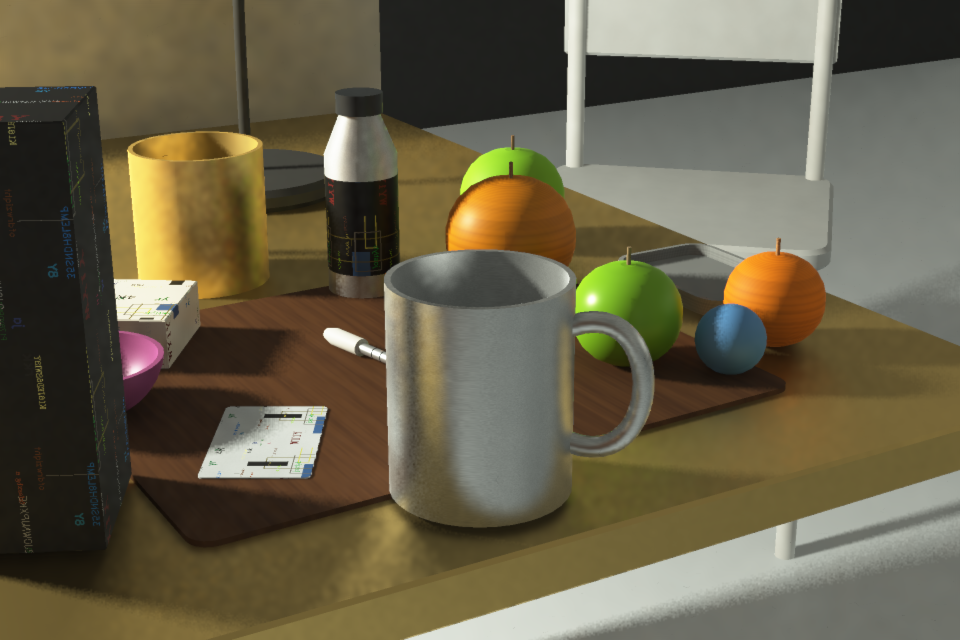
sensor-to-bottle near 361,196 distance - 0.92 m
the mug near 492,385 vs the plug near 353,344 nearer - The mug
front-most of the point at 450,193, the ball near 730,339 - The ball near 730,339
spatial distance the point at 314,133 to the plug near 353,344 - 0.61 m
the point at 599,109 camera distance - 5.04 m
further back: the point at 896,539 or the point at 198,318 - The point at 896,539
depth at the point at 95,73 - 1.37 m
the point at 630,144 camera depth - 4.54 m
